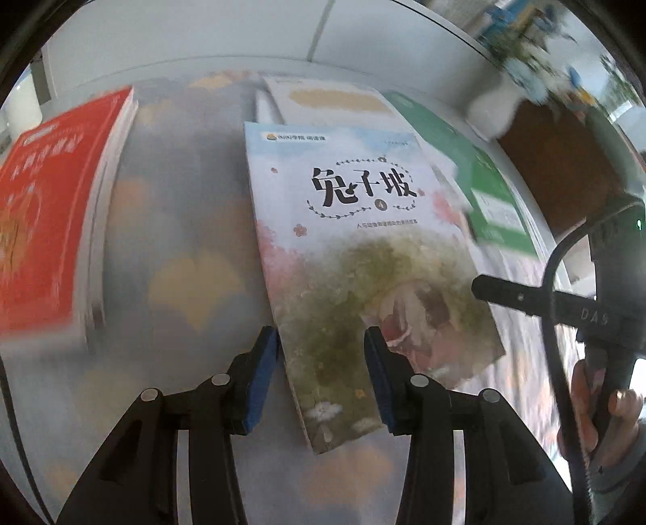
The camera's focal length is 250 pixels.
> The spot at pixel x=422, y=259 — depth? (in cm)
16.3 centimeters
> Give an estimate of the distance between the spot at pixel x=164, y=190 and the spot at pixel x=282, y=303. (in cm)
11.7 centimeters
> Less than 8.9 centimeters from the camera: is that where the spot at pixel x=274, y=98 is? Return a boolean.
false
